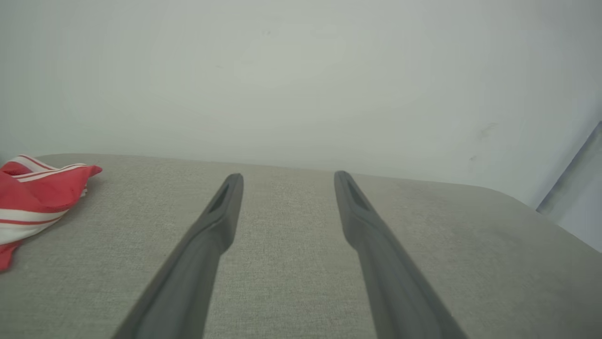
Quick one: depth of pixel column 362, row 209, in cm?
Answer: 8 cm
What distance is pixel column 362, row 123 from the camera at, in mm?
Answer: 646 mm
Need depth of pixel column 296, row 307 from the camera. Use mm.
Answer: 212 mm
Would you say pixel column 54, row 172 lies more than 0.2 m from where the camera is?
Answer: yes
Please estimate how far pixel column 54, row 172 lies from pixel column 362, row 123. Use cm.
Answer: 63 cm
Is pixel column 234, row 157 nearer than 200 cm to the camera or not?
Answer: yes
